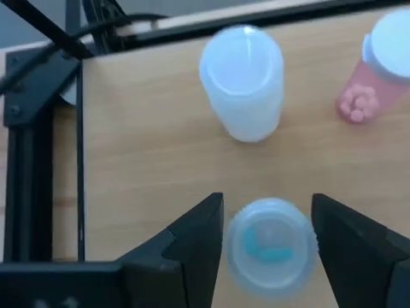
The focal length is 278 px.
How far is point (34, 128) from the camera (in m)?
0.207
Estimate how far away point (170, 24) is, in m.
0.227
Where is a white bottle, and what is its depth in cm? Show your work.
Location: (243, 81)
Edges: (202, 83), (283, 83)
Size in the image = 283 - 202 = 81 px
Actual size: about 3.2 cm
Distance from the camera = focal length * actual size / size in the image = 278 * 3.2 / 81 = 11.0 cm
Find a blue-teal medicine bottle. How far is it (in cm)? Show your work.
Location: (268, 246)
Edges: (227, 246), (315, 246)
Size in the image = 315 - 227 = 88 px
Actual size: about 2.9 cm
Distance from the camera = focal length * actual size / size in the image = 278 * 2.9 / 88 = 9.2 cm
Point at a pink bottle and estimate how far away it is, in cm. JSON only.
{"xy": [390, 64], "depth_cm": 9.5}
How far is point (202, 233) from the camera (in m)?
0.073
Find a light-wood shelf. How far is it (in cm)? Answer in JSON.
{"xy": [139, 154], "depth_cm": 16.5}
